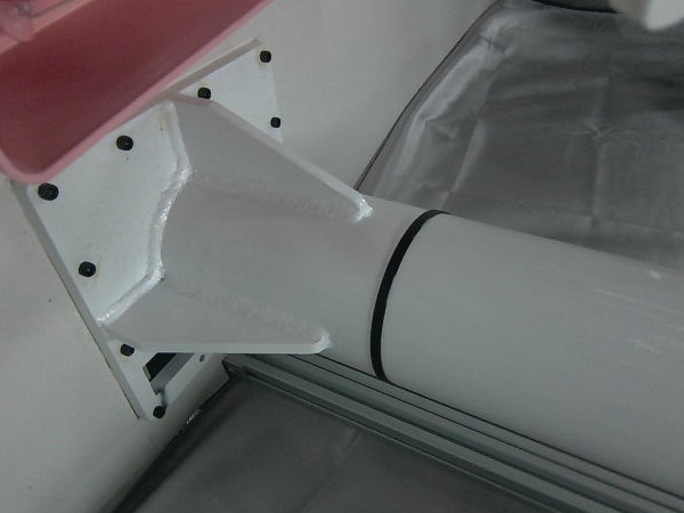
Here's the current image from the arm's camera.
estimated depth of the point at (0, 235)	12.1 in.
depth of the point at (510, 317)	11.7 in.
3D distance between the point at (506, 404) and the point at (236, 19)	10.4 in.
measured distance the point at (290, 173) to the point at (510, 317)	6.9 in.
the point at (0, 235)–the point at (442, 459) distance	15.8 in.
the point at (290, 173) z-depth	14.5 in.
